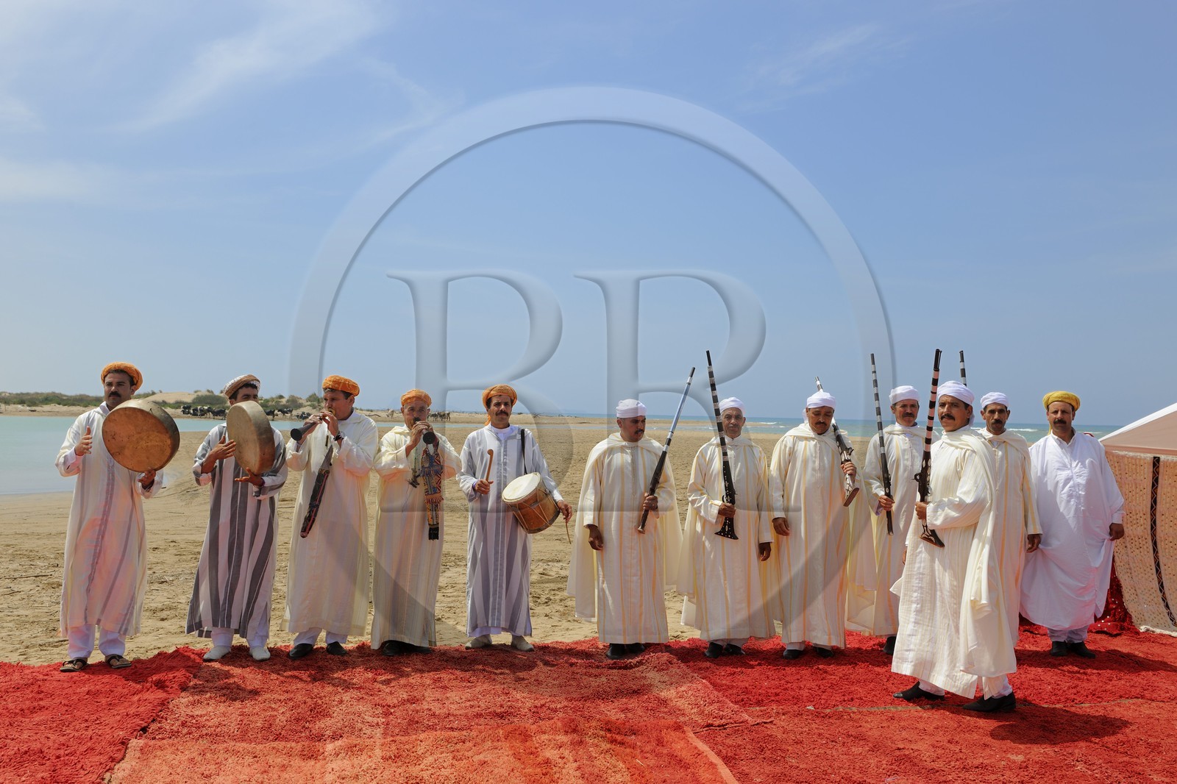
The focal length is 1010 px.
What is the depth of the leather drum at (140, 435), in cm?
570.0
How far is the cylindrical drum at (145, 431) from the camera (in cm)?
570.0
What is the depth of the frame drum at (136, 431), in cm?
570.0
